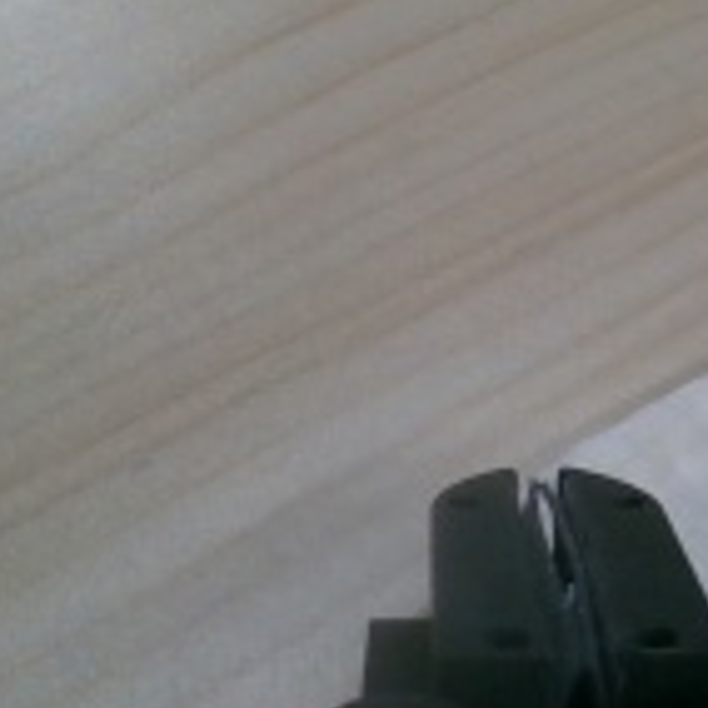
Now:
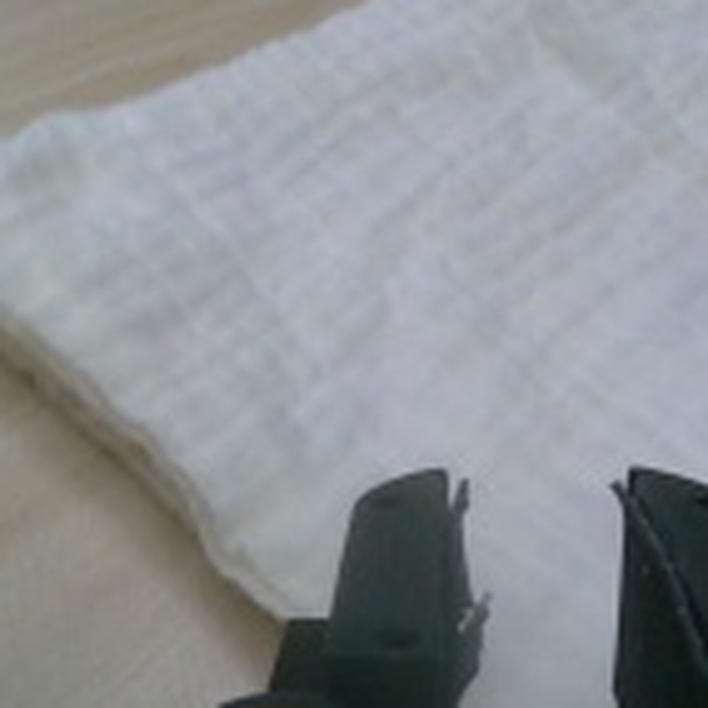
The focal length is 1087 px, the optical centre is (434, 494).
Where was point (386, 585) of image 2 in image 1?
on the gripper
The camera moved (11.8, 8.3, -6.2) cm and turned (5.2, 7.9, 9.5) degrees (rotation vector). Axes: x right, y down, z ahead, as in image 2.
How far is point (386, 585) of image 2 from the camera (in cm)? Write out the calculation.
Match in image 1: it moves with the camera, so can't triangulate
Depth: about 8.6 cm
